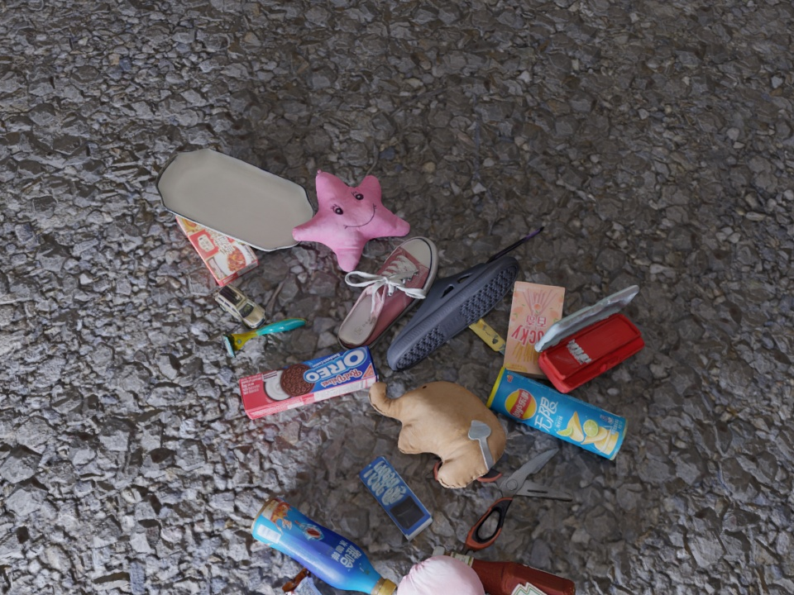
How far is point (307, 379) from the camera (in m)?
1.151
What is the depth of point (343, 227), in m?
1.253
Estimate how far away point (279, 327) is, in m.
1.210
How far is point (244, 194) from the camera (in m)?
1.277
